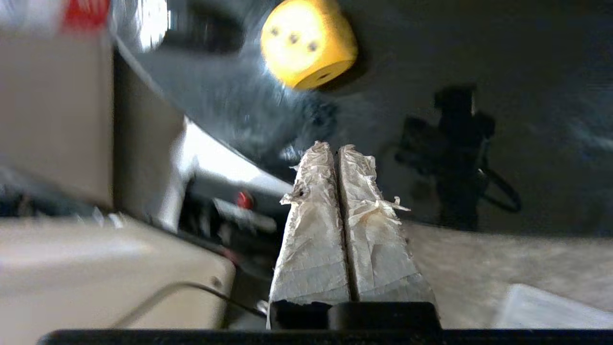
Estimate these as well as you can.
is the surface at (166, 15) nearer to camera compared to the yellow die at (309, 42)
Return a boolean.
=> false
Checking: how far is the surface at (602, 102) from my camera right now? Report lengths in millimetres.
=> 181 mm
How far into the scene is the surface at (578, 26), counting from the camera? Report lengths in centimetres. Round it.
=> 18 cm
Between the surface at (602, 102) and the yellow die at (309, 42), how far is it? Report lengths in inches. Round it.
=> 7 in
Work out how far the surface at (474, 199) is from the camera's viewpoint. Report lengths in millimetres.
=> 220 mm
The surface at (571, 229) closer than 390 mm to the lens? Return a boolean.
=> true
